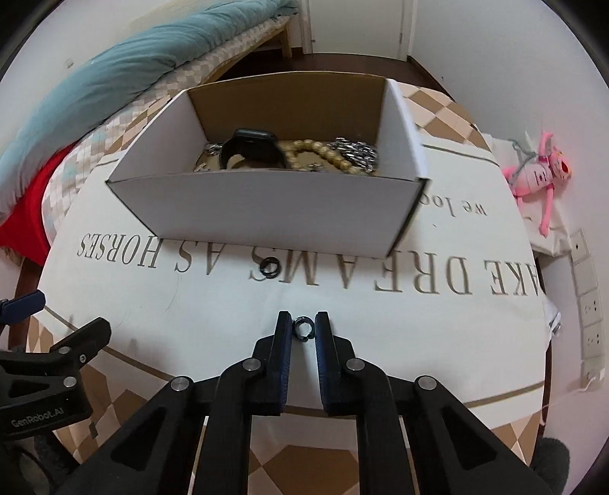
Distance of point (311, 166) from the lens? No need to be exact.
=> Relative to the camera, point (311, 166) sits at a depth of 0.18 m.
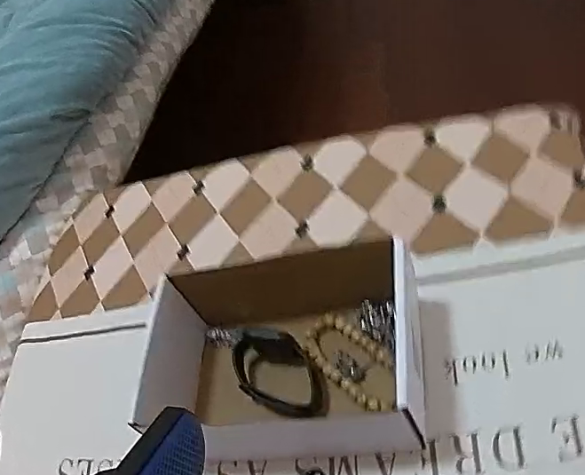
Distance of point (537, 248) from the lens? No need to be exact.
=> Relative to the camera, point (537, 248) sits at a depth of 0.38 m.
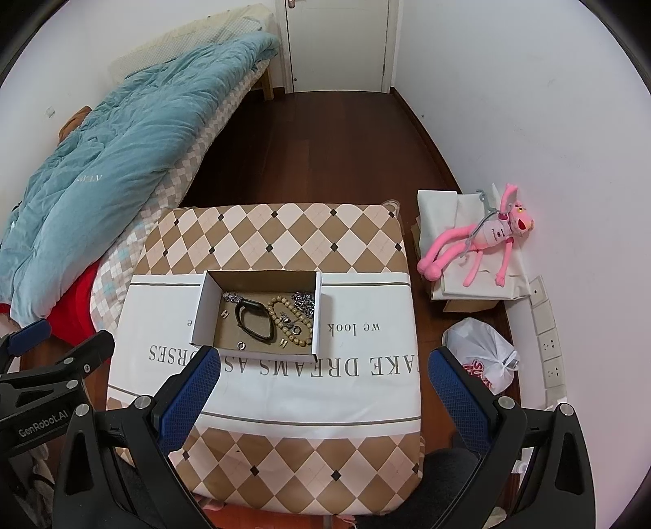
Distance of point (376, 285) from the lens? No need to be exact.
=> Relative to the camera, point (376, 285) sits at a depth of 0.42 m.
